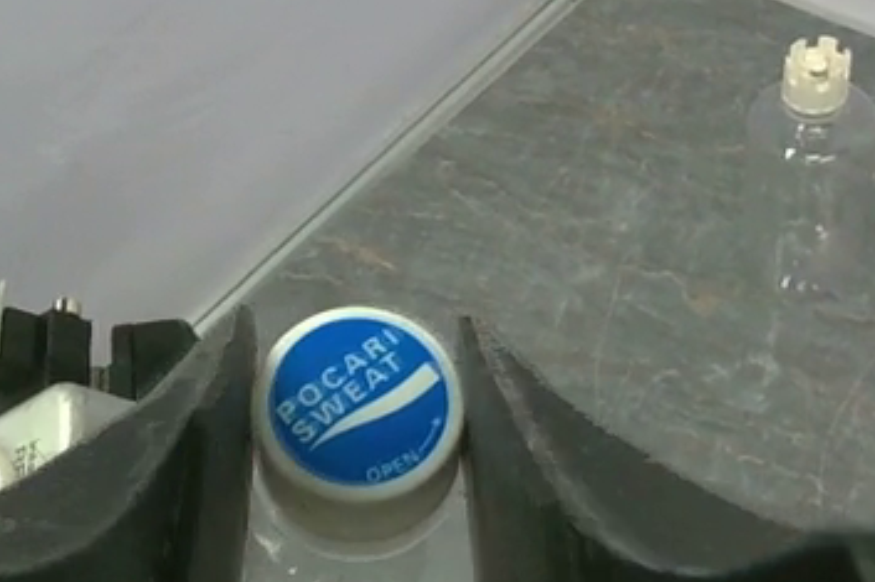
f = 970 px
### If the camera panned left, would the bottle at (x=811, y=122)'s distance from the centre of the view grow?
yes

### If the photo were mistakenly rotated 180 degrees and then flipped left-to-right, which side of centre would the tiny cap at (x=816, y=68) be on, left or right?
right

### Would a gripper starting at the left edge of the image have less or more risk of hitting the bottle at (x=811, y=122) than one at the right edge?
less

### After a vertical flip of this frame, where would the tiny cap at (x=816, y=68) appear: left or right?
right

